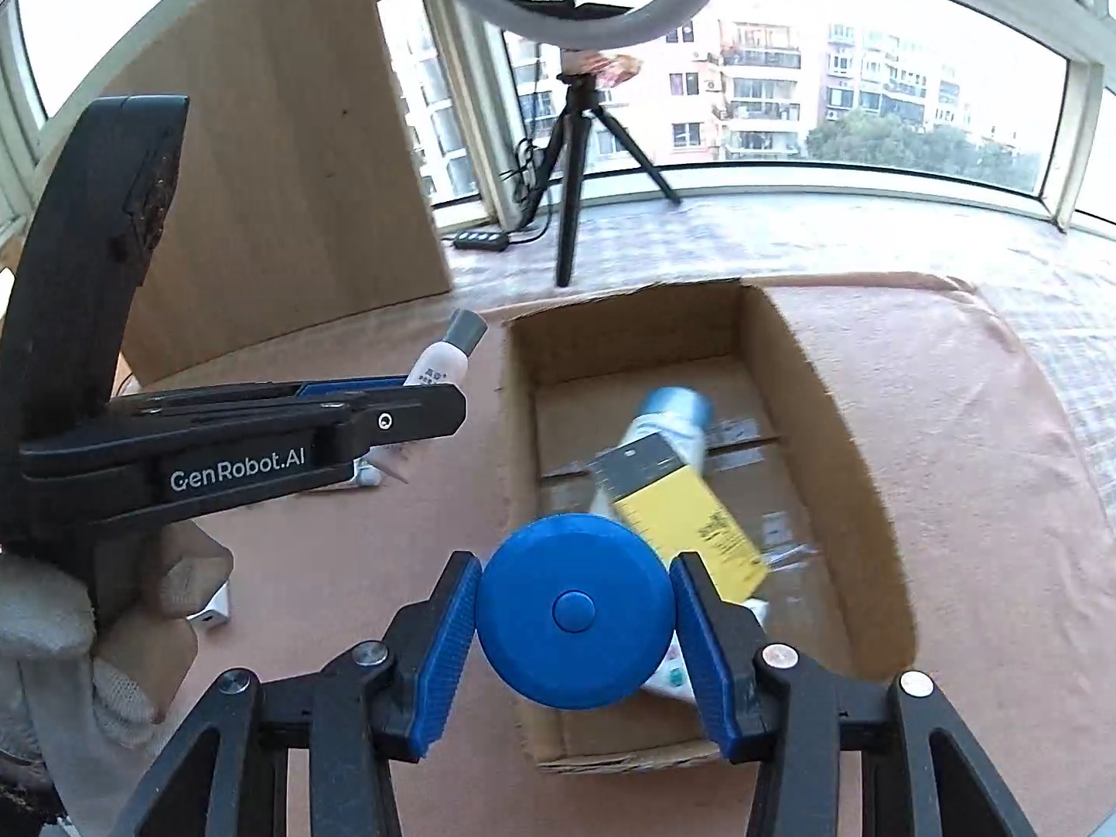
Input: Planning a pinch grasp on the blue round tape measure: how wide is it?
Output: 1.8 inches
Input: In this image, which is closer: the cardboard box or the blue round tape measure?
Output: The blue round tape measure
Input: Guess how far the white bottle at (444,362) is from the lens.
Output: 6.3 inches
